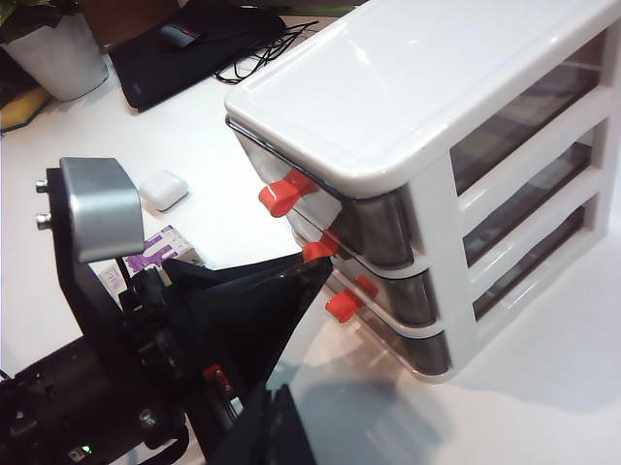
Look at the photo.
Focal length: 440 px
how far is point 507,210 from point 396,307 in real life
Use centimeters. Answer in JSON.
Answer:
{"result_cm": 7.5}
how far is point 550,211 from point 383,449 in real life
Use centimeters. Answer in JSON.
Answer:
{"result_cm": 15.1}
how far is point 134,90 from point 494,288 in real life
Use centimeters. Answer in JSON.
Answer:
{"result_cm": 64.7}
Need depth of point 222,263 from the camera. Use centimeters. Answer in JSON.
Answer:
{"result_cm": 37.9}
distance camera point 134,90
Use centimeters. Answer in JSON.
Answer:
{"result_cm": 69.9}
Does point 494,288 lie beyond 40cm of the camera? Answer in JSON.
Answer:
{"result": false}
